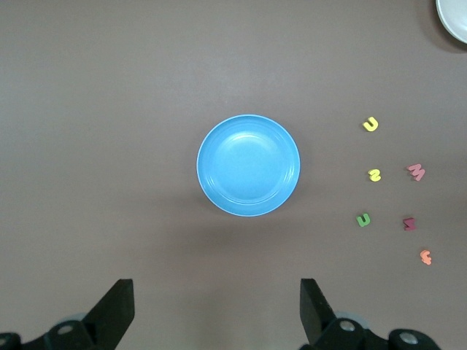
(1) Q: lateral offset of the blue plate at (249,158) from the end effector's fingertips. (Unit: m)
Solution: Probably 0.036 m to the right.
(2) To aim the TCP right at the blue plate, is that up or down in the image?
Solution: Camera frame says up.
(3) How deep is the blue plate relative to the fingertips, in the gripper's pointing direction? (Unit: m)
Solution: 0.402 m or so.
